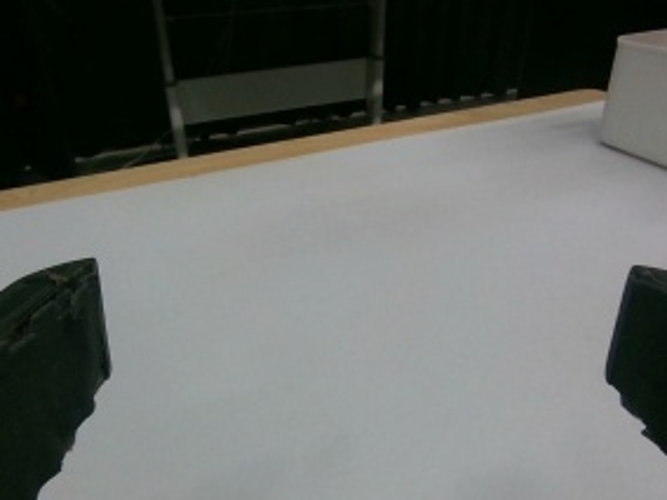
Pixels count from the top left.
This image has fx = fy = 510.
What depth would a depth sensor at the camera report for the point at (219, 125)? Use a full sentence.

The distance from the camera to the point at (219, 125) is 219.6 cm.

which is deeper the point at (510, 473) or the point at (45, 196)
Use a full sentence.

Of the point at (510, 473) and the point at (45, 196), the camera is farther from the point at (45, 196).

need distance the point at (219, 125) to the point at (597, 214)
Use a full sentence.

Taking depth into account, the point at (219, 125) and the point at (597, 214) are 200.3 cm apart.

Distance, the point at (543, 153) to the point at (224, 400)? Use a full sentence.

The segment joining the point at (543, 153) and the point at (224, 400) has a length of 39.2 cm.

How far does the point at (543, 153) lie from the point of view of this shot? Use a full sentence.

The z-distance from the camera to the point at (543, 153) is 49.0 cm.

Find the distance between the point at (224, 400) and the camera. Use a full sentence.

The point at (224, 400) lies at roughly 23.3 cm from the camera.

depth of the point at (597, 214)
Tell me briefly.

The point at (597, 214) sits 38.6 cm from the camera.

